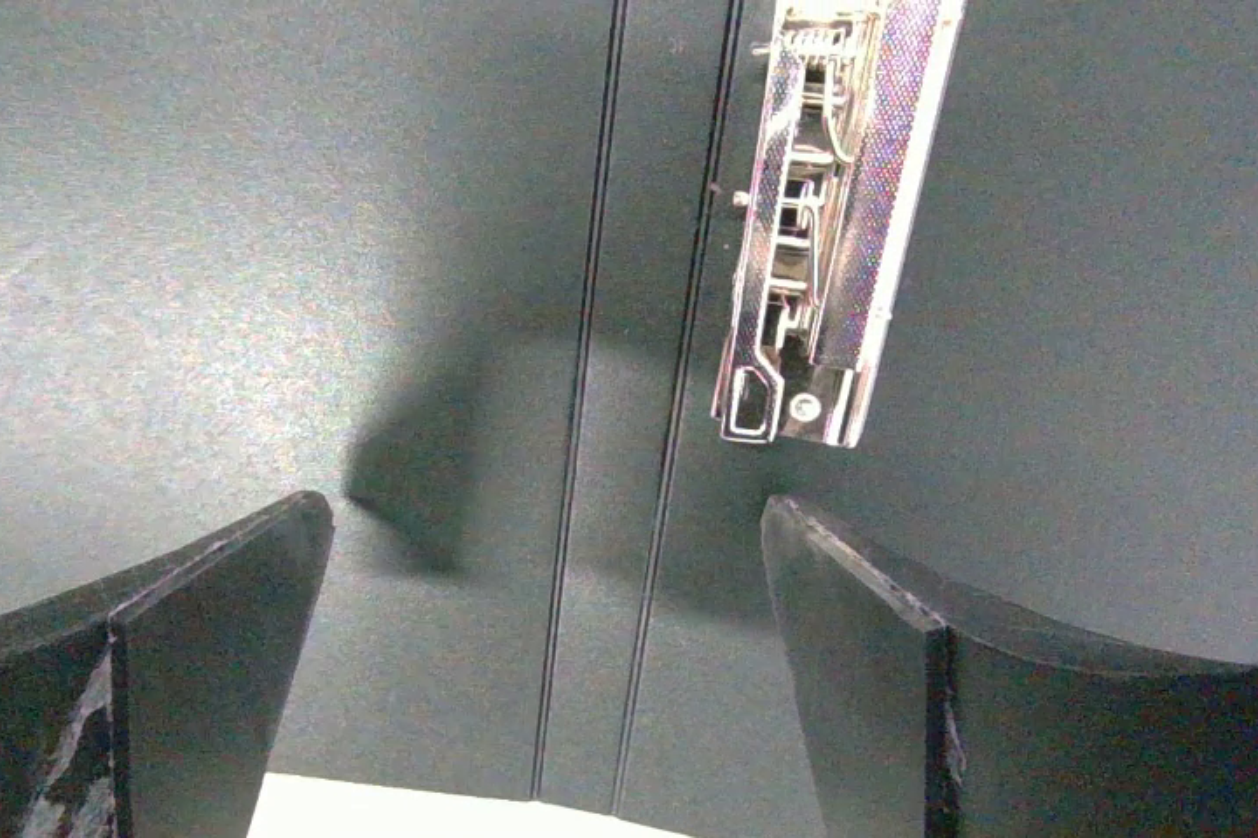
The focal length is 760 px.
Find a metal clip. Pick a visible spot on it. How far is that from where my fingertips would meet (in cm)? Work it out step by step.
Where the fingertips would meet: at (545, 511), depth ~ 14.9 cm
Metal clip: at (857, 53), depth ~ 11.9 cm
Ahead = object depth - fingertip depth = 11.9 - 14.9 = -3.0 cm
Right of the fingertips ~ 5.0 cm
Down from the fingertips ~ -7.6 cm
Distance = sqrt(ahead**2 + right**2 + down**2) = sqrt((-3.0)**2 + 5.0**2 + (-7.6)**2) = 9.6 cm
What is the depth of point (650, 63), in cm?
13.3
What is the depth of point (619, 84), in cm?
13.5
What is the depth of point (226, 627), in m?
0.11
